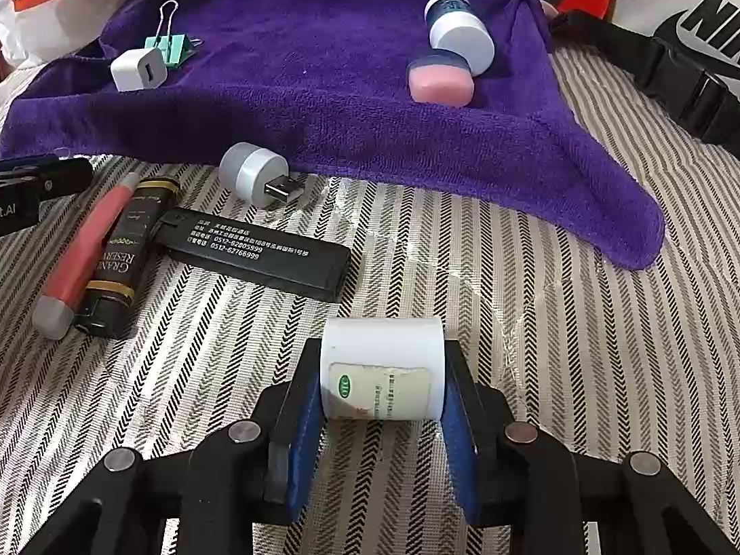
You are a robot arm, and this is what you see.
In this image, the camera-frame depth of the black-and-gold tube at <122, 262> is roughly 139 millimetres.
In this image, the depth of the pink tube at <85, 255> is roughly 140 millimetres.
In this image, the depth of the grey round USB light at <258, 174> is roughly 154 millimetres.
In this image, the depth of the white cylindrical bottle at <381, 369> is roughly 97 millimetres.
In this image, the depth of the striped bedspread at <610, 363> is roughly 123 millimetres.
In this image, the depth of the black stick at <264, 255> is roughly 141 millimetres.
